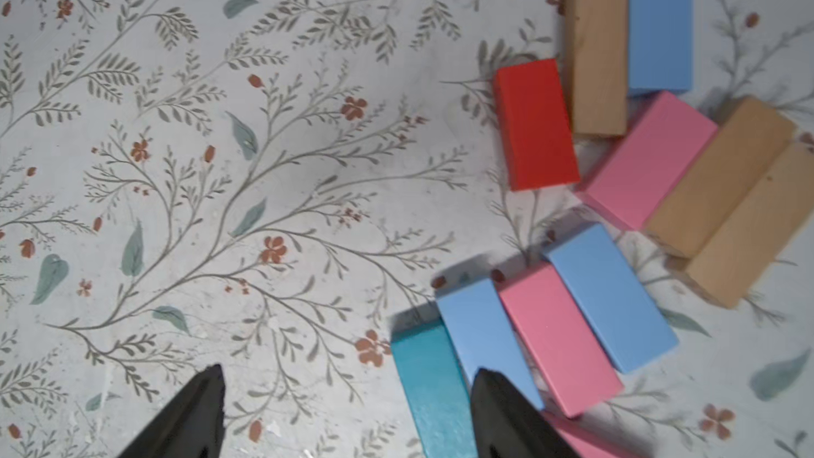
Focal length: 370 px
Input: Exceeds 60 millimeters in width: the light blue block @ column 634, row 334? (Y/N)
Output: N
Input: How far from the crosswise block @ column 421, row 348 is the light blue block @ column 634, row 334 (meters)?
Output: It's about 0.099 meters.
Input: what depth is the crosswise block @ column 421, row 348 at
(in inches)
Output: 7.4 inches, roughly.
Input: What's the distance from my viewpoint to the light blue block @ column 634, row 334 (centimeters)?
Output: Maybe 17.2 centimeters.
